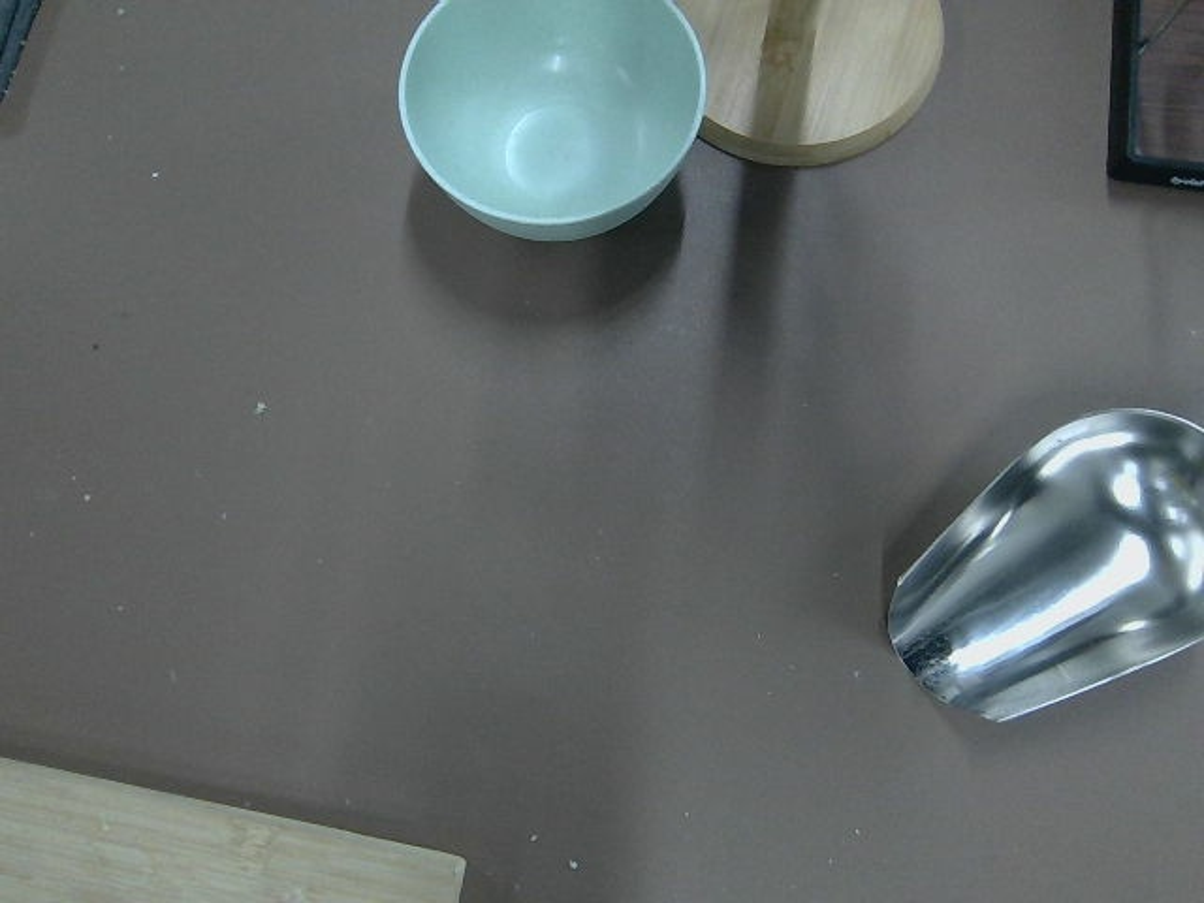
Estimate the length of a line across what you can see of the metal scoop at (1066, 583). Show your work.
True size ≈ 9.2 cm
Edges: (1016, 461), (1106, 680)
Size in the image = sqrt((1106 - 1016)^2 + (680 - 461)^2) = 237 px
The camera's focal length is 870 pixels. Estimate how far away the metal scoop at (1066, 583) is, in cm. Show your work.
Distance from the camera = focal length * true size / size in the image = 870 * 9.2 / 237 = 33.8 cm
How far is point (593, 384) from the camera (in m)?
0.406
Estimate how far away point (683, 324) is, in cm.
41.1
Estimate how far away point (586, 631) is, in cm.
38.0
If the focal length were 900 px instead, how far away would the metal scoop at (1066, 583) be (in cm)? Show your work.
Distance from the camera = focal length * true size / size in the image = 900 * 9.2 / 237 = 34.9 cm
